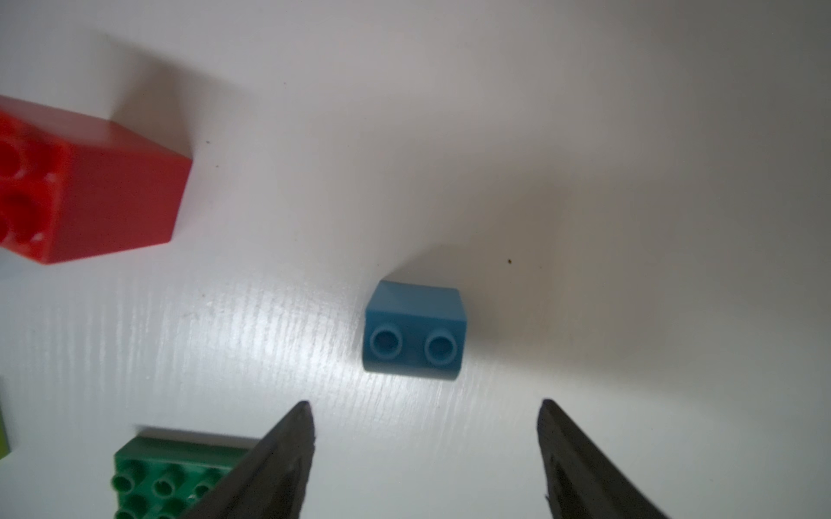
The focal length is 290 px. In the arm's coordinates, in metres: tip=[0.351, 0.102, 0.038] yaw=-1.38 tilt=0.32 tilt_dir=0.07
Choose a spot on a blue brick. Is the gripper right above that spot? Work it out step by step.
Blue brick: pixel (417, 319)
Where the gripper would land: (427, 374)
Gap right in the image ≈ -0.006 m
Gap up in the image ≈ 0.034 m
Image right, in the arm's axes = (cos(yaw), sin(yaw)) = (cos(-1.38), sin(-1.38)) = (0.190, -0.982)
Image up, in the arm's axes = (-sin(yaw), cos(yaw)) = (0.982, 0.190)
Move = gap right × image right + gap up × image up = -0.006 × (0.190, -0.982) + 0.034 × (0.982, 0.190) = (0.032, 0.012) m
Goal = tip + move = (0.351, 0.102) + (0.032, 0.012) = (0.383, 0.114) m
Length of the move = √(0.032² + 0.012²) = 0.034 m
Lined up (within 0.02 m)? 0.034 ≥ 0.02, so no
